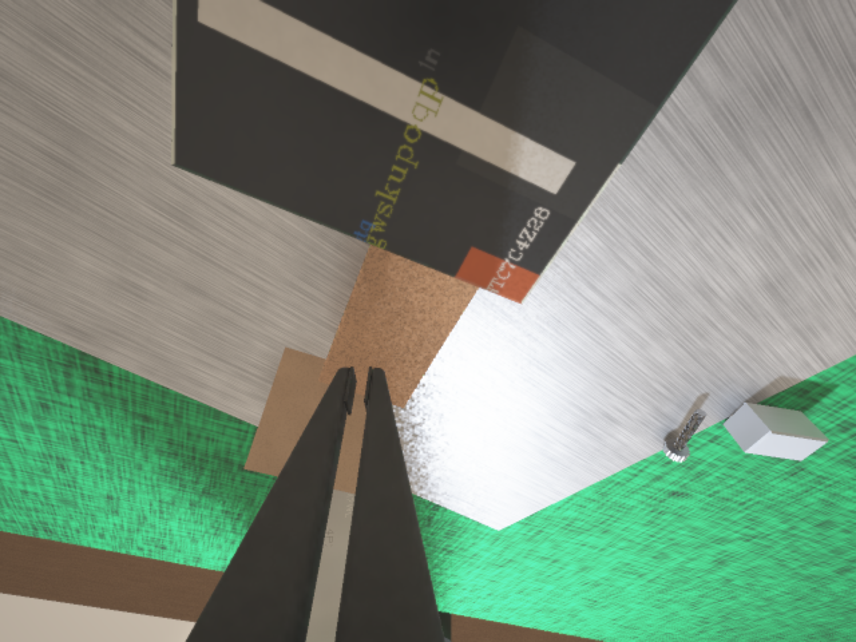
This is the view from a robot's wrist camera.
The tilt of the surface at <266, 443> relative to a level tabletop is 34 deg.
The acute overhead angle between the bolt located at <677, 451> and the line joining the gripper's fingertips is 88 deg.
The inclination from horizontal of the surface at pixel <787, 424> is 90 deg.
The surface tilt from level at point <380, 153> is 0 deg.
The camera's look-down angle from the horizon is 54 deg.
